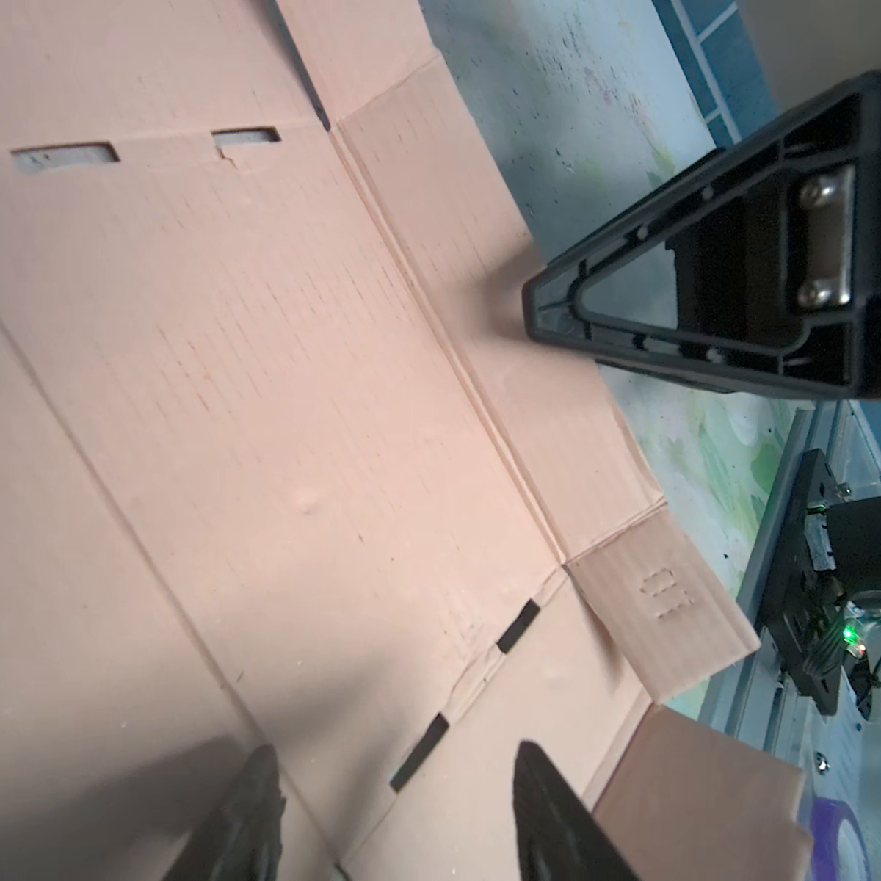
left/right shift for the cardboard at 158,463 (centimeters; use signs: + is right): -4.7
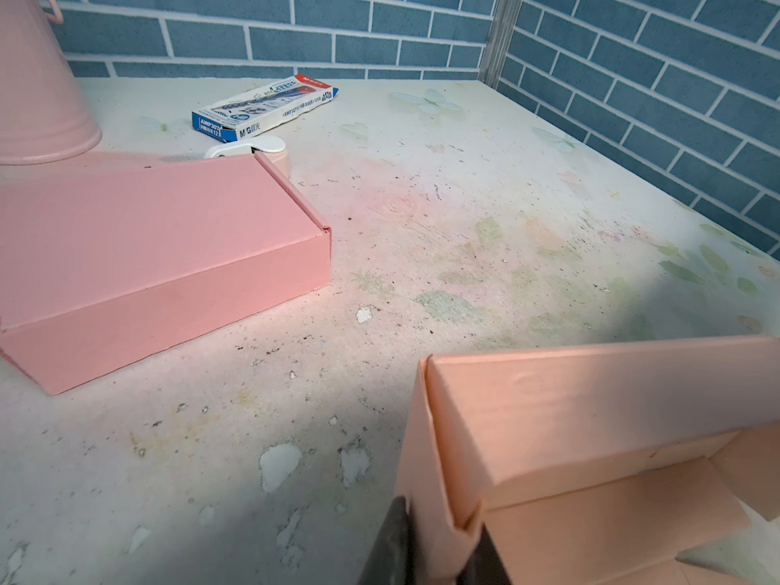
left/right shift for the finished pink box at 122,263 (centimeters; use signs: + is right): -14.9
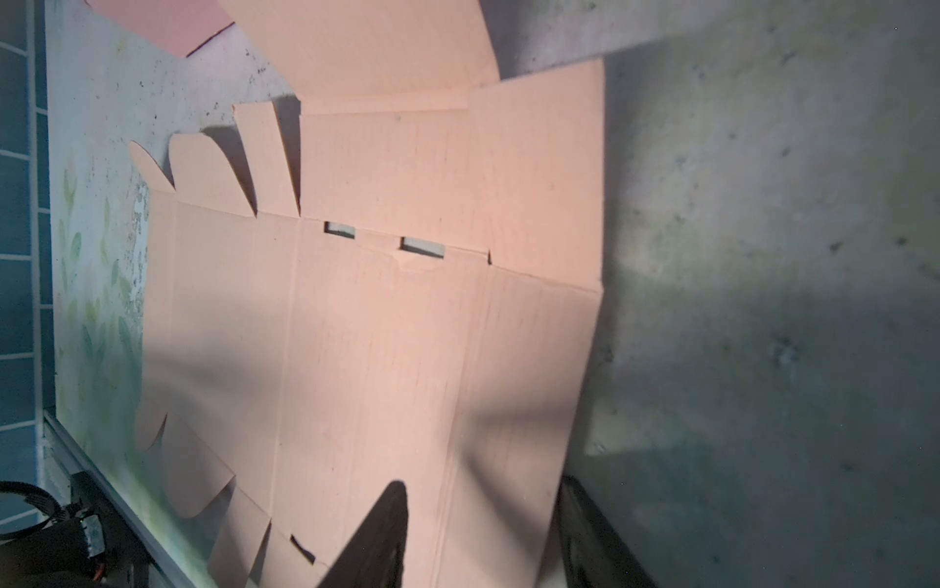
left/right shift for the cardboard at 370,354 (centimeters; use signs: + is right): -4.2
